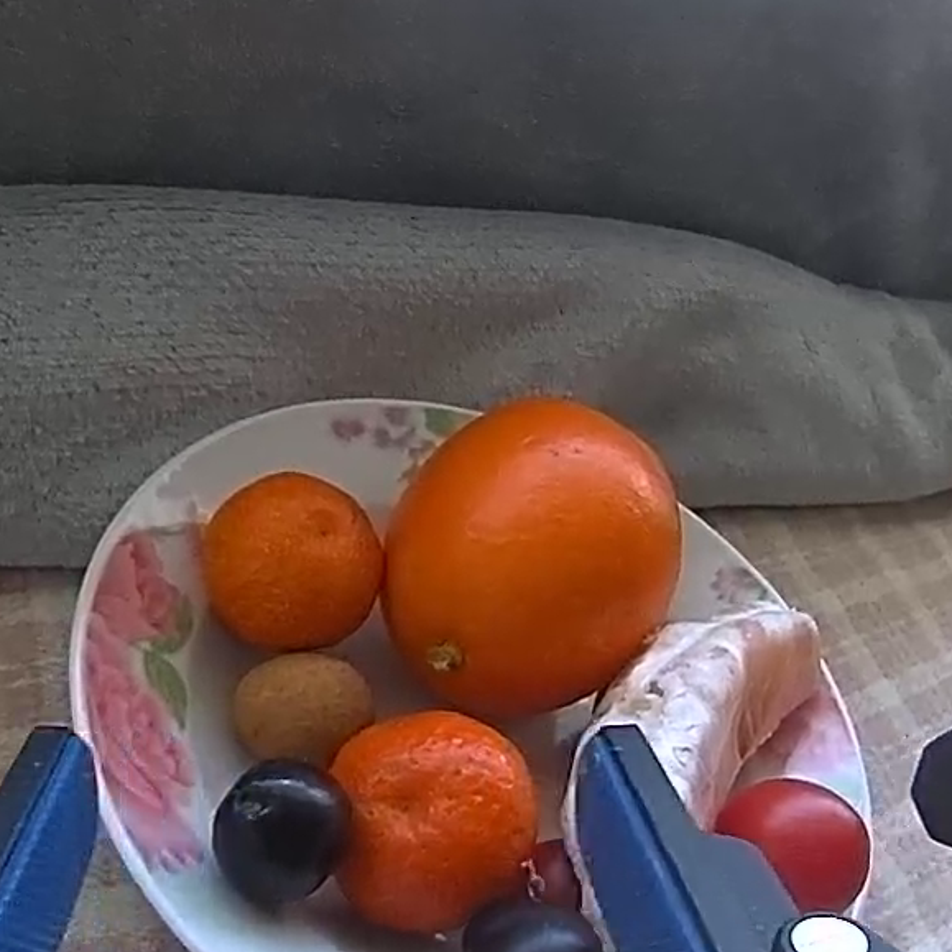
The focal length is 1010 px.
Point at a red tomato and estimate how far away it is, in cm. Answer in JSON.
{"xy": [803, 841], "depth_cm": 17.0}
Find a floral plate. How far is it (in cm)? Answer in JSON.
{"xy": [129, 709], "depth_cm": 17.9}
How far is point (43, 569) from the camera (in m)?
0.232
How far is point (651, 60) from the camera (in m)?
0.254
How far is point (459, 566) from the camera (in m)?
0.197
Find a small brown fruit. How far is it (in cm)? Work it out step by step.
Pixel: (301, 704)
Edge pixels: (231, 711), (374, 711)
Apparent size = 374 − 231 = 143 px
Real size ≈ 2.8 cm
Depth = focal length × real size ÷ apparent size = 1010 × 2.8 ÷ 143 = 19.8 cm
